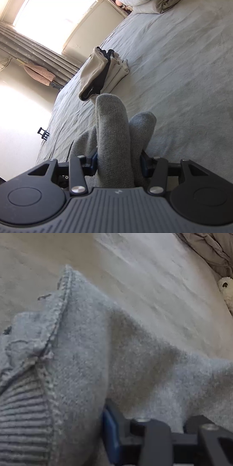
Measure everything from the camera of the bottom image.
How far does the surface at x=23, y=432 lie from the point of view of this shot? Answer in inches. 4.2 inches
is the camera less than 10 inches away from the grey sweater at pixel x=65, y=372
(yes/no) yes
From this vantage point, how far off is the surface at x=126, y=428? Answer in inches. 4.6 inches
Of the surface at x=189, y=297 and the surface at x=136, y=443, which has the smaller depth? the surface at x=136, y=443
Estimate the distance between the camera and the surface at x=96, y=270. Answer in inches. 14.5 inches
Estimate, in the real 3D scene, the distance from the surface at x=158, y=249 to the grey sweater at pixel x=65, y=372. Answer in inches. 19.5 inches
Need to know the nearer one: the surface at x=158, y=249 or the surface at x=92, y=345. the surface at x=92, y=345
